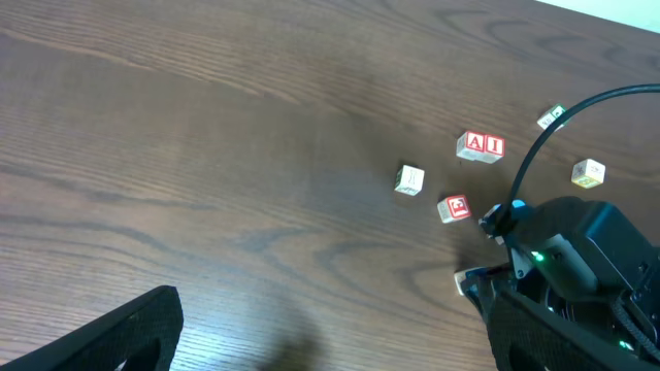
### Between the point at [195, 215] and the point at [295, 108], which is nearer the lens?
the point at [195, 215]

### depth of the point at [479, 197]
~0.496 m

### How distant is the point at [145, 280] from the point at [295, 108]?
~0.303 m

